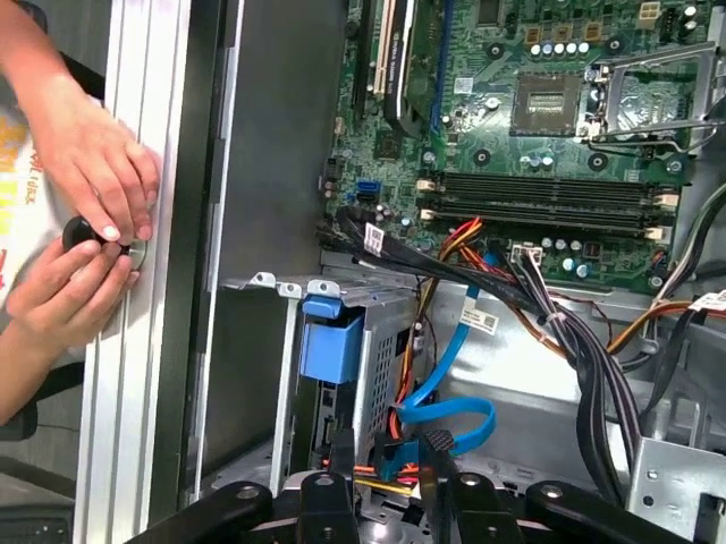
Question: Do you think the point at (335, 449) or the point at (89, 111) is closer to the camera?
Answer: point at (335, 449)

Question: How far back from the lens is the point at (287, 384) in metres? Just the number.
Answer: 0.23

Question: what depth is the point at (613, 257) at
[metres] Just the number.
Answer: 0.29

